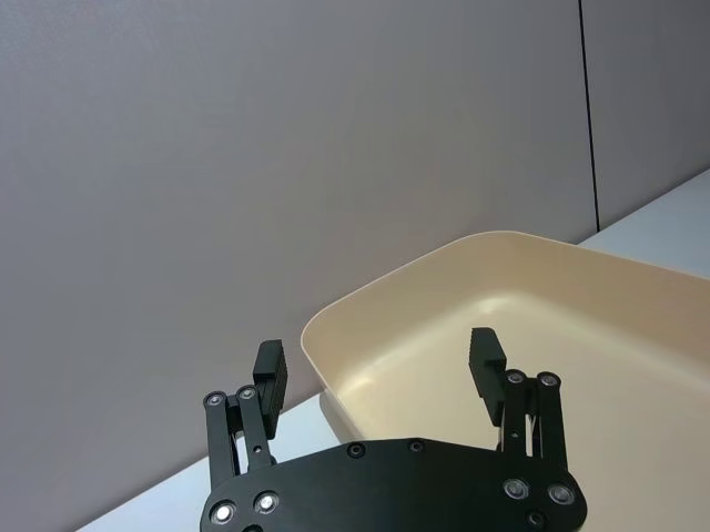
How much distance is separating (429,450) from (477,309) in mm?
350

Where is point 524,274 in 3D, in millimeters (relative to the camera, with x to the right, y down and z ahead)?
(166, 15, 433)

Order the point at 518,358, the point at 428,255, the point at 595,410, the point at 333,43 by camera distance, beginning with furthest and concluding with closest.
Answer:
the point at 428,255 > the point at 518,358 > the point at 333,43 > the point at 595,410

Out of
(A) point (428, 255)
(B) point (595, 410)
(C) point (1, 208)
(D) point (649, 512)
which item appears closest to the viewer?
(D) point (649, 512)

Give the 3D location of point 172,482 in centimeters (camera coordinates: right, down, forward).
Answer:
(-15.5, 18.8, 36.3)

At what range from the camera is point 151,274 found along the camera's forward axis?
1.070 ft

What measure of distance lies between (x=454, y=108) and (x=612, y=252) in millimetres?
257

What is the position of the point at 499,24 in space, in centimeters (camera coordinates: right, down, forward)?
(13.6, -22.3, 41.3)

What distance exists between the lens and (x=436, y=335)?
0.435m

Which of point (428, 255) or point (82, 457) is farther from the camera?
point (428, 255)

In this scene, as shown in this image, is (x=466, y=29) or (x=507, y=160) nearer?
(x=466, y=29)

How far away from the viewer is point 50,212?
0.287 m

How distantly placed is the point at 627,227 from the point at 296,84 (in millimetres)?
440

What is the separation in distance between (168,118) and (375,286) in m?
0.221

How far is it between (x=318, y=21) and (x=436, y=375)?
308mm

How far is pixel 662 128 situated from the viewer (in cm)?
56.2

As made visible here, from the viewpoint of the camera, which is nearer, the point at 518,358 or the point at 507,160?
the point at 518,358

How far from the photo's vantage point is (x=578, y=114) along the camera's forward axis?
488mm

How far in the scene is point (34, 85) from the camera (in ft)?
0.881

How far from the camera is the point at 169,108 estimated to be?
0.305 m

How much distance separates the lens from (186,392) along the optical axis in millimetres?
361

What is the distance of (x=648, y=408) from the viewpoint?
1.000ft

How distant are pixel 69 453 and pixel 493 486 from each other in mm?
347
